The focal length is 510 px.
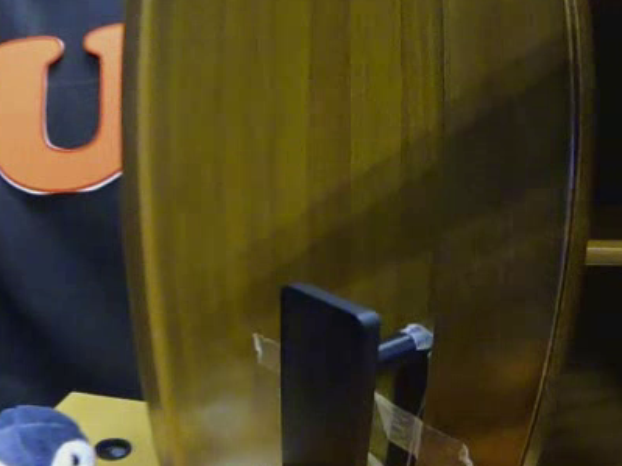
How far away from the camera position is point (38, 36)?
1.937ft

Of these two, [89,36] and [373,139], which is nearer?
[373,139]

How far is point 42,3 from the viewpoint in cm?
58.2

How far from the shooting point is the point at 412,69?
0.403 ft

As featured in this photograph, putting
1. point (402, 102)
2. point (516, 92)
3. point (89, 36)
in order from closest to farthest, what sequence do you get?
point (516, 92) → point (402, 102) → point (89, 36)

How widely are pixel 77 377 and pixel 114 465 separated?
0.28 metres

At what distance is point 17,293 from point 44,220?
0.14 m

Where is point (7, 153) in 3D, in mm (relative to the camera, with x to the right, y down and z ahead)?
(-434, -135, 612)

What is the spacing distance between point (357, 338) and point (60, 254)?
67.5cm

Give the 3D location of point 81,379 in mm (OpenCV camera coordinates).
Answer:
(-379, 268, 725)

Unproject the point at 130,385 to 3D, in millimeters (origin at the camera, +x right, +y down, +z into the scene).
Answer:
(-295, 277, 734)

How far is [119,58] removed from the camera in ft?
1.99

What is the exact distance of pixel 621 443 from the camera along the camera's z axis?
0.39 m

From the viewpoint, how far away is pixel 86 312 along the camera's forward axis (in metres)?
0.69

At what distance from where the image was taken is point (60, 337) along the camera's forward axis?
0.70 m

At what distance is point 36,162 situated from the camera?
24.55 inches

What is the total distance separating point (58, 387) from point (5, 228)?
1.039 feet

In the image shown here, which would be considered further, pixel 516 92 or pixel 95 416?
pixel 95 416

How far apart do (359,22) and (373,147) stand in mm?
42

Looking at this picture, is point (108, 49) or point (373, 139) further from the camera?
point (108, 49)

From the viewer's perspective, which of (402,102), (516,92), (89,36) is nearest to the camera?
(516,92)

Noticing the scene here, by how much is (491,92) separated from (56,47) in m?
0.69

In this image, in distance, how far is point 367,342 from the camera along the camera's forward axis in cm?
9.9
